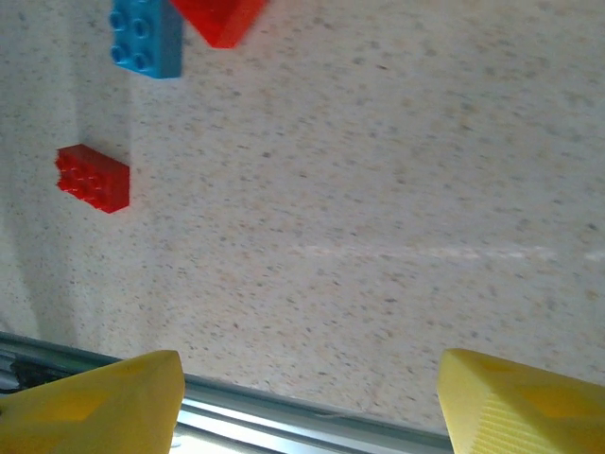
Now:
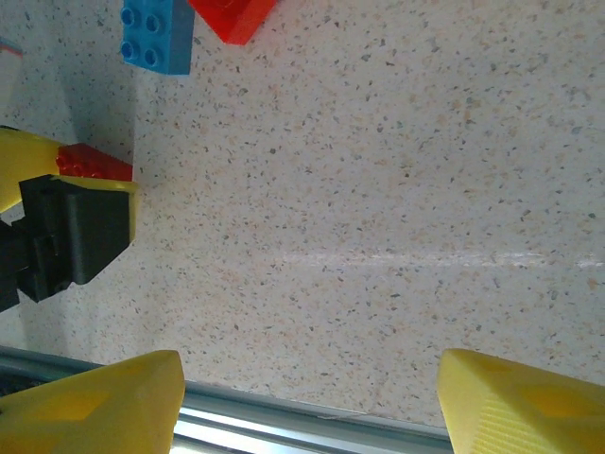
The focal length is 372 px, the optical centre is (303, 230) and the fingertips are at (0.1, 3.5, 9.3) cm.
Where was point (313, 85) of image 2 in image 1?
[304, 89]
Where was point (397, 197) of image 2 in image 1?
[392, 203]
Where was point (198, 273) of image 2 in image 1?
[197, 273]
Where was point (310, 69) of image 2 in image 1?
[301, 72]
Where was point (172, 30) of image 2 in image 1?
[161, 33]
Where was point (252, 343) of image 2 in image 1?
[252, 342]
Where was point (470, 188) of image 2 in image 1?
[465, 196]
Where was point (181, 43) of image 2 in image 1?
[171, 46]
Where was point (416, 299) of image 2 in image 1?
[411, 304]
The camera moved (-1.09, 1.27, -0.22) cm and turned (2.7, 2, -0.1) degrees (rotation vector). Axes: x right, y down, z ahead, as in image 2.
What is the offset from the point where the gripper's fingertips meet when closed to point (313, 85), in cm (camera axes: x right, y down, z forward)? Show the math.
In image 1: (304, 89)
Lens distortion: small
With the camera's turn undone = (304, 89) rotated by (-2.7, -2, 0.1) degrees = (291, 109)
Shift in y = 109 − 85 = 24 px
Pixels from centre = 109 − 230 = -121 px
Depth = (focal length × move down − pixels from centre × move ahead) / shift = (372 × 1.27 − (-121) × (-0.22)) / 24 = (472.44 − 26.62) / 24 = 445.82 / 24 = 18.6 cm
Right of the camera = (x − centre x) × depth / focal length = (313 − 303) × 18.6 / 372 = 0.5 cm
Down from the camera = (y − centre y) × depth / focal length = (85 − 230) × 18.6 / 372 = -7.2 cm
Offset = (right, down, depth) − fingertips = (0.5, -7.2, 18.6) − (0.1, 3.5, 9.3) = (0.4, -10.7, 9.3) cm
Is that point where the fingertips would close? no
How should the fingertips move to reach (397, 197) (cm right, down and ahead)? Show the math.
In image 1: (392, 203)
Lens distortion: small
With the camera's turn undone = (392, 203) rotated by (-2.7, -2, 0.1) degrees = (378, 221)
Shift in y = 221 − 197 = 24 px
Pixels from centre = 221 − 230 = -9 px
Depth = (focal length × move down − pixels from centre × move ahead) / shift = (372 × 1.27 − (-9) × (-0.22)) / 24 = (472.44 − 1.98) / 24 = 470.46 / 24 = 19.6 cm
Right of the camera = (x − centre x) × depth / focal length = (397 − 303) × 19.6 / 372 = 5.0 cm
Down from the camera = (y − centre y) × depth / focal length = (197 − 230) × 19.6 / 372 = -1.7 cm
Offset = (right, down, depth) − fingertips = (5.0, -1.7, 19.6) − (0.1, 3.5, 9.3) = (4.9, -5.2, 10.3) cm
Is that point where the fingertips would close? no
